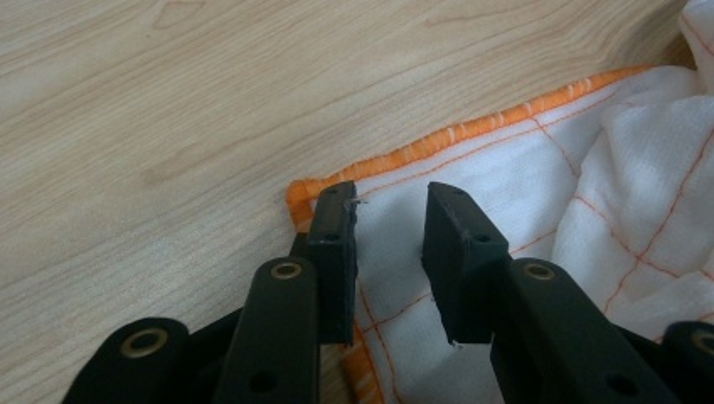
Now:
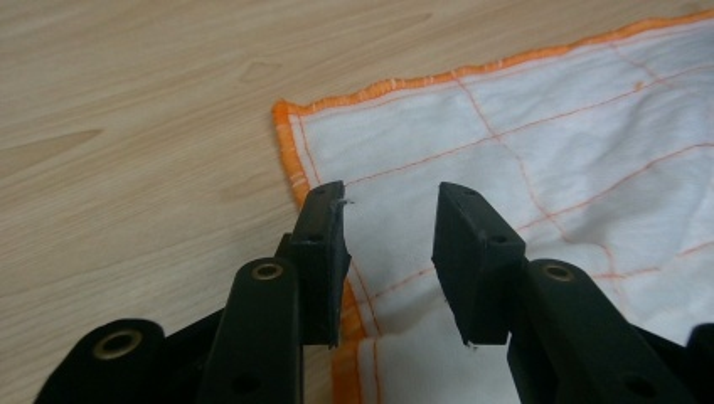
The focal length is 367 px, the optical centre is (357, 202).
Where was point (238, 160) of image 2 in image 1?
[161, 131]
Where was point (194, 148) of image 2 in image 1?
[103, 122]
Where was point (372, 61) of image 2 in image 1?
out of view
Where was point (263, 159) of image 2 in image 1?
[193, 126]
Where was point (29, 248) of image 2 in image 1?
out of view
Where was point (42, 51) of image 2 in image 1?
out of view
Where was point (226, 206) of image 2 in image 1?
[152, 191]
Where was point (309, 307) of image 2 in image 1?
on the gripper
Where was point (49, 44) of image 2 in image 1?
out of view
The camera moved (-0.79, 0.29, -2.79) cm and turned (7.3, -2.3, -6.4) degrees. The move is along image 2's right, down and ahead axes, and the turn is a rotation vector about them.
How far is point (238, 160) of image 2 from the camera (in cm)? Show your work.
In image 1: (161, 131)
Lens distortion: small
Without the rotation = (161, 131) rotated by (-7.3, 2.3, 6.4) degrees = (189, 160)
Disparity in x = 189 - 238 = -49 px
Pixels from centre = 189 - 357 = -168 px
Depth = (focal length * move right - pixels from centre * move ahead) / disparity = (367 * (-0.79) - (-168) * (-2.79)) / (-49) = (-289.93 - 468.72) / (-49) = -758.65 / (-49) = 15.5 cm
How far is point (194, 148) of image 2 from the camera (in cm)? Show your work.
In image 1: (103, 122)
Lens distortion: small
Without the rotation = (103, 122) rotated by (-7.3, 2.3, 6.4) degrees = (137, 146)
Disparity in x = 137 - 194 = -57 px
Pixels from centre = 137 - 357 = -220 px
Depth = (focal length * move right - pixels from centre * move ahead) / disparity = (367 * (-0.79) - (-220) * (-2.79)) / (-57) = (-289.93 - 613.8) / (-57) = -903.73 / (-57) = 15.9 cm
